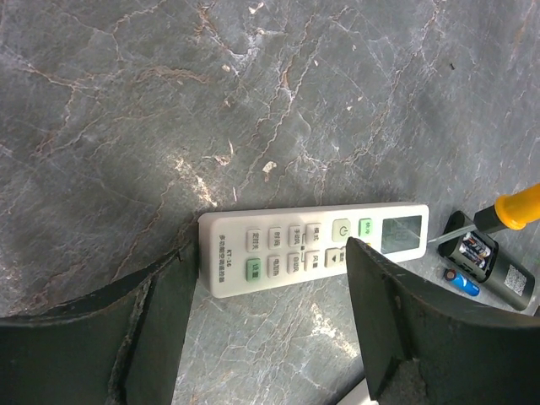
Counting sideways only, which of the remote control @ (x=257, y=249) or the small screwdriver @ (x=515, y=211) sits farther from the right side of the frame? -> The remote control.
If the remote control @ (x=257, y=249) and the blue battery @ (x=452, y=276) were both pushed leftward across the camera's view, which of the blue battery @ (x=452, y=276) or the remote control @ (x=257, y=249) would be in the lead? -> The remote control.
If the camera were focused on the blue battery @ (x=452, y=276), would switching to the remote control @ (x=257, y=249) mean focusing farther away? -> No.
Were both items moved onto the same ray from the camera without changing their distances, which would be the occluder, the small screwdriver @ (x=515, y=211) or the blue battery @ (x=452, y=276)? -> The small screwdriver.
